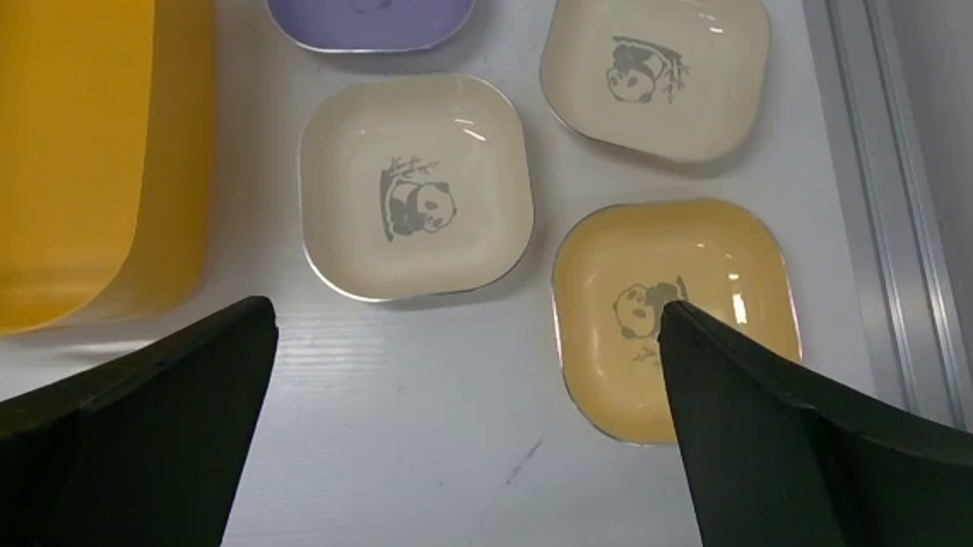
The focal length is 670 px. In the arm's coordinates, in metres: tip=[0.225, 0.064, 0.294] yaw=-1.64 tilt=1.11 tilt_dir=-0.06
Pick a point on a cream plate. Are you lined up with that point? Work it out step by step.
Cream plate: pixel (416, 192)
Spot straight below the gripper: (495, 367)
Error right in the picture ≈ -0.052 m
Error up in the picture ≈ 0.115 m
Picture right, in the arm's axes = (cos(yaw), sin(yaw)) = (cos(-1.64), sin(-1.64)) = (-0.069, -0.998)
Picture up, in the arm's axes = (-sin(yaw), cos(yaw)) = (0.998, -0.069)
Move = error right × picture right + error up × picture up = -0.052 × (-0.069, -0.998) + 0.115 × (0.998, -0.069) = (0.118, 0.044) m
Goal = tip + move = (0.225, 0.064) + (0.118, 0.044) = (0.343, 0.108) m
Length of the move = √(0.118² + 0.044²) = 0.126 m
Lined up (within 0.02 m)? 0.126 ≥ 0.02, so no
